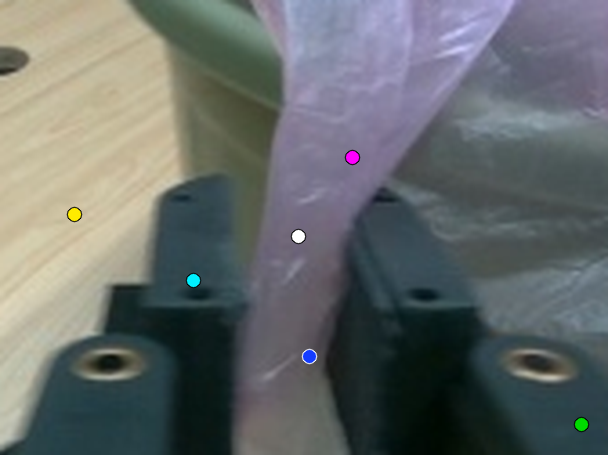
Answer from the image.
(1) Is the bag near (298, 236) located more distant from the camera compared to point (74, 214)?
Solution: no
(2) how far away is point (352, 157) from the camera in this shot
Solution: The depth at point (352, 157) is 9.6 cm.
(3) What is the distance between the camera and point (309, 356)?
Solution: Seen from the camera, point (309, 356) lies at a depth of 10.0 cm.
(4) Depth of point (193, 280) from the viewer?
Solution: The picture puts point (193, 280) at a depth of 8.3 cm.
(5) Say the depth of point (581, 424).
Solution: The estimated depth of point (581, 424) from the camera is 6.6 cm.
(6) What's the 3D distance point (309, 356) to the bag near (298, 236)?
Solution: In the real scene, point (309, 356) and the bag near (298, 236) are separated by 1.6 cm, point to point.
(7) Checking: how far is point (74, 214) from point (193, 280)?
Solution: A straight line from point (74, 214) to point (193, 280) would be 33.6 cm long.
